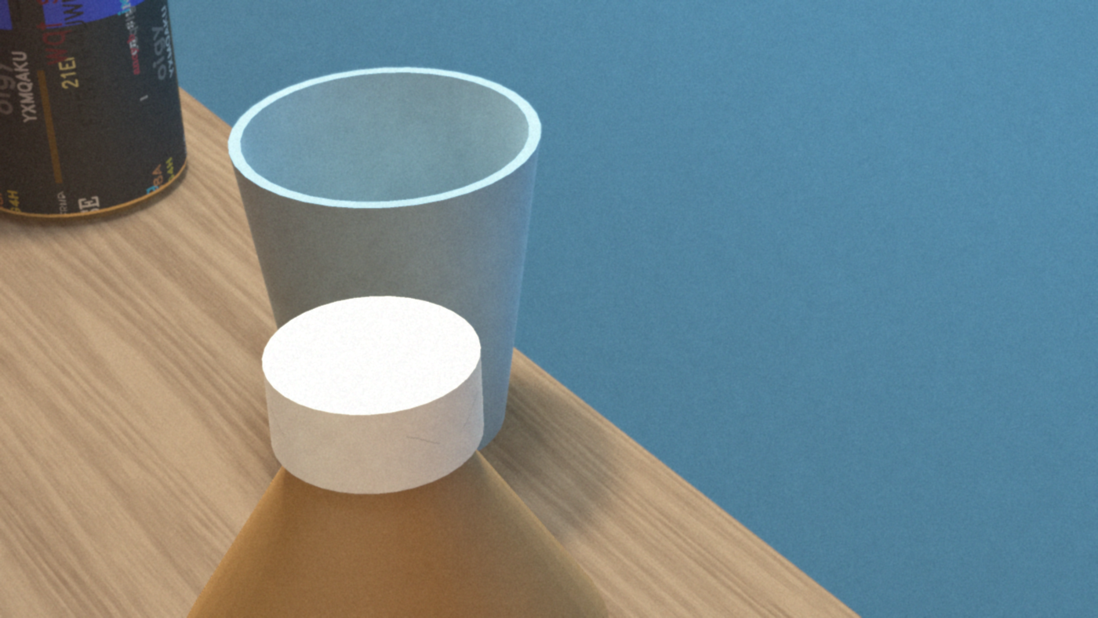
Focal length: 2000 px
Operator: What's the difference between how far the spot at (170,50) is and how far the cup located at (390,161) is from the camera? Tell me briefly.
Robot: 10.6 cm farther.
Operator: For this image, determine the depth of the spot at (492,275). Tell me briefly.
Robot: Its depth is about 51.2 cm.
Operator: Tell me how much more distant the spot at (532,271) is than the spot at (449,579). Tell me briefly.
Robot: My estimate is 82.3 cm.
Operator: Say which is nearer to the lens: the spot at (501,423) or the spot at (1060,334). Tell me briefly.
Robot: The closer one is the spot at (501,423).
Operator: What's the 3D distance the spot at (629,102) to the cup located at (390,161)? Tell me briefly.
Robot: About 42.0 cm, straight-line.
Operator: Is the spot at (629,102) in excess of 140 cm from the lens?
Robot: Nope.
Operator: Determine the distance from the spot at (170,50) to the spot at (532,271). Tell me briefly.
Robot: It's about 45.6 cm.
